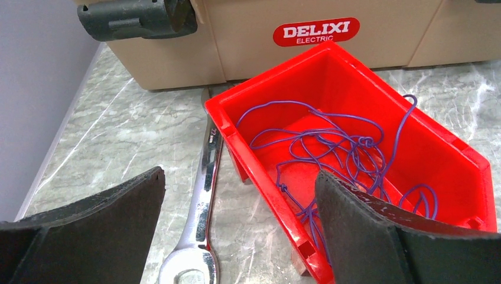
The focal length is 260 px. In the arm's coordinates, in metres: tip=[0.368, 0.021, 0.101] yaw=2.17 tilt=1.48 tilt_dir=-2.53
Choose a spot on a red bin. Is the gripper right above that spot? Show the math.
Red bin: at (254, 160)
Where the gripper would land: (254, 219)
Offset right in the picture ≈ 0.008 m
Offset up in the picture ≈ 0.015 m
Picture right, in the arm's axes = (cos(yaw), sin(yaw)) = (cos(2.17), sin(2.17)) = (-0.564, 0.826)
Picture up, in the arm's axes = (-sin(yaw), cos(yaw)) = (-0.826, -0.564)
Move = offset right * picture right + offset up * picture up = 0.008 * (-0.564, 0.826) + 0.015 * (-0.826, -0.564) = (-0.017, -0.002) m
New position = tip + move = (0.368, 0.021) + (-0.017, -0.002) = (0.351, 0.019) m
Length of the move = sqrt((-0.017)^2 + (-0.002)^2) = 0.017 m
Lined up (within 0.02 m)? 0.017 < 0.02, so yes
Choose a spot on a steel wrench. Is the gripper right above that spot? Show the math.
Steel wrench: at (201, 195)
Where the gripper would land: (254, 219)
Offset right in the picture ≈ -0.048 m
Offset up in the picture ≈ 0.022 m
Picture right, in the arm's axes = (cos(yaw), sin(yaw)) = (cos(2.17), sin(2.17)) = (-0.564, 0.826)
Picture up, in the arm's axes = (-sin(yaw), cos(yaw)) = (-0.826, -0.564)
Move = offset right * picture right + offset up * picture up = -0.048 * (-0.564, 0.826) + 0.022 * (-0.826, -0.564) = (0.009, -0.052) m
New position = tip + move = (0.368, 0.021) + (0.009, -0.052) = (0.377, -0.031) m
Length of the move = sqrt(0.009^2 + (-0.052)^2) = 0.053 m
Lined up (within 0.02 m)? 0.053 >= 0.02, so no
